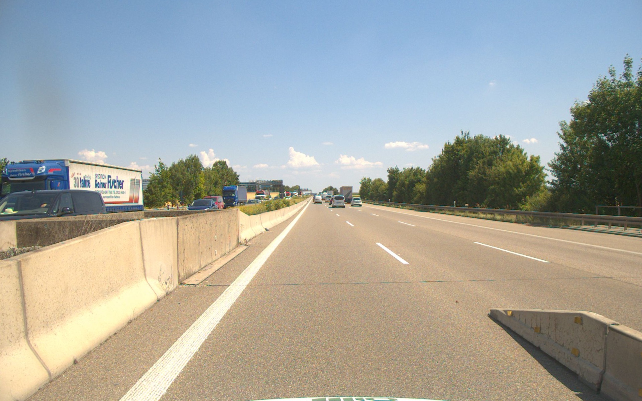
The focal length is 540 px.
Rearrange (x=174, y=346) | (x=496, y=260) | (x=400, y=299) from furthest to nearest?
(x=496, y=260), (x=400, y=299), (x=174, y=346)

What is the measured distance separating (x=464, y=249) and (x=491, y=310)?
9.28 meters

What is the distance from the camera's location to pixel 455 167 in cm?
6607

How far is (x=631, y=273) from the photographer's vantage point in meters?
11.6

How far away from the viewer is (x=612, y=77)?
102ft

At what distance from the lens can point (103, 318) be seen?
5.91 metres

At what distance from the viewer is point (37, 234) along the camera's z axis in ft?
29.0

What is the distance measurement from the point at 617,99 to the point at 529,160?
65.9 feet

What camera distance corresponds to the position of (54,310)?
485cm

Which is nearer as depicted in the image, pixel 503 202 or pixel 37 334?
pixel 37 334

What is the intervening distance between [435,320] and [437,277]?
3711mm

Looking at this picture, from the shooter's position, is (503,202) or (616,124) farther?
(503,202)

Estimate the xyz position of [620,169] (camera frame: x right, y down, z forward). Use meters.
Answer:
(17.23, -1.57, 31.60)

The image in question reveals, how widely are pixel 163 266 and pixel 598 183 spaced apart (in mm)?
30774

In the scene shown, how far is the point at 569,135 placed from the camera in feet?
124

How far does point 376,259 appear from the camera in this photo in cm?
1393

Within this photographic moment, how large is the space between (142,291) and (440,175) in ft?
219

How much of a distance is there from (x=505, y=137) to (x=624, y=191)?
23.4 metres

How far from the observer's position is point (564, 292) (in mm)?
9133

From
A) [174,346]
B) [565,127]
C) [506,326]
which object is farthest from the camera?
[565,127]

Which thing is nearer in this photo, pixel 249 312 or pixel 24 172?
pixel 249 312

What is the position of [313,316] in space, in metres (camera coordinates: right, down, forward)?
(-0.17, 1.50, 7.12)

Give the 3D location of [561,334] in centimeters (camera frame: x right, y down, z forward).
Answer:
(229, 127, 526)
